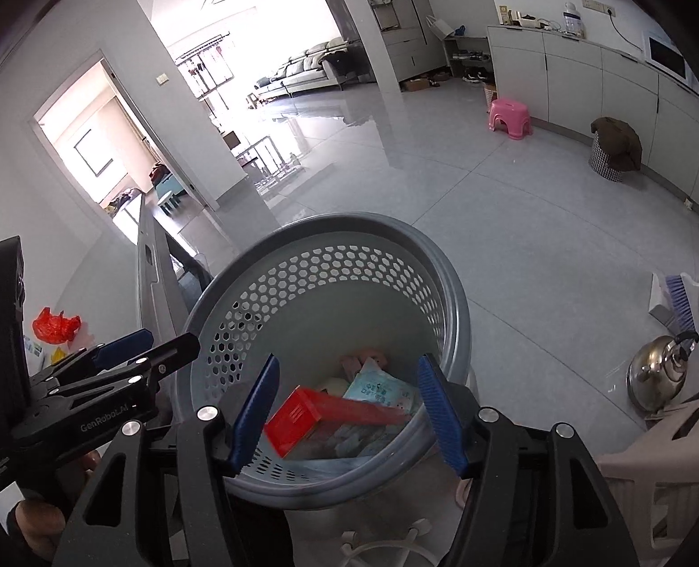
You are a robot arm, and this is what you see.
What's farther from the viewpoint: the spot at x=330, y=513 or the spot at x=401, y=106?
spot at x=401, y=106
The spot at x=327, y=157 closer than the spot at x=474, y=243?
no
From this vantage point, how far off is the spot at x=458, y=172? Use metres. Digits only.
1.42
